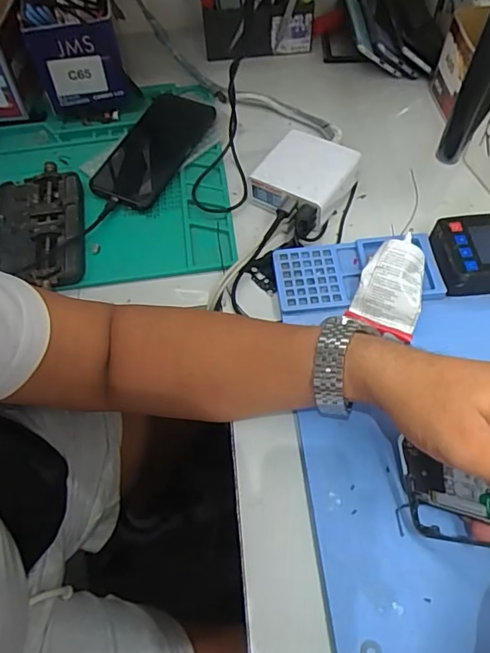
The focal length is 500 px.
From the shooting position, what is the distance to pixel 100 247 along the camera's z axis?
1.680 feet

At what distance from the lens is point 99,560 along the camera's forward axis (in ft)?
3.491

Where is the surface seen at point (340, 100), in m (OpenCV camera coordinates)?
(0.124, -0.291, 0.653)

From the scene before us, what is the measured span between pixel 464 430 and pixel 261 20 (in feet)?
1.914

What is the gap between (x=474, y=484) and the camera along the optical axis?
324 millimetres

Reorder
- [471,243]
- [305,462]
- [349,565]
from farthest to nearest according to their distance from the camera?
[471,243]
[305,462]
[349,565]

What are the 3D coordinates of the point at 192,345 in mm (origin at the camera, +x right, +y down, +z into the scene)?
(-40, 15, 381)

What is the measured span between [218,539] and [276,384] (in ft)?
2.687

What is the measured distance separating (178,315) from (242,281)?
0.328 feet

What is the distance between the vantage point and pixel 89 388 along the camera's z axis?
0.405 metres

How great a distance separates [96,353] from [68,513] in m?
0.287

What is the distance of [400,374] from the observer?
31.0 centimetres

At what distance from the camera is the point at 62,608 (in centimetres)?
52.2

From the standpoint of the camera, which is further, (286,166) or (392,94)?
(392,94)

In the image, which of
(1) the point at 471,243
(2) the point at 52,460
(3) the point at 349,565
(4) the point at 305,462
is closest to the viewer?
(3) the point at 349,565

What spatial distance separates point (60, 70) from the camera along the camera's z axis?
1.883ft

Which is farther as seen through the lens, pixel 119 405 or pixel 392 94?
pixel 392 94

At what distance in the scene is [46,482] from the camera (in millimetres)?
536

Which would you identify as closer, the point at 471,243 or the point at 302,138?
the point at 471,243

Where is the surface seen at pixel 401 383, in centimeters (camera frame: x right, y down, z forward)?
(9.7, 3.6, 30.7)

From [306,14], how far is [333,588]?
0.645 meters

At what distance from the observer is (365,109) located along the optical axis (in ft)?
2.102

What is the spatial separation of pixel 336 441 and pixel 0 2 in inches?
27.70
